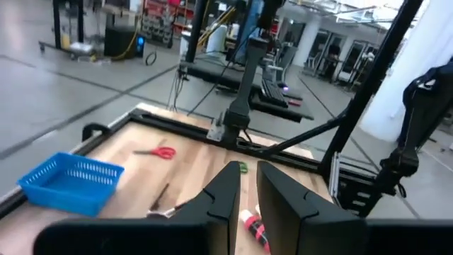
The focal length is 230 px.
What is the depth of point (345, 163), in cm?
90.5
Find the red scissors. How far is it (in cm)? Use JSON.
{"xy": [165, 152], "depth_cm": 71.1}
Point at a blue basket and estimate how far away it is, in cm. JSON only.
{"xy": [69, 185], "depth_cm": 49.8}
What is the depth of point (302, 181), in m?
0.76
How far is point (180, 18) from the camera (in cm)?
570.4
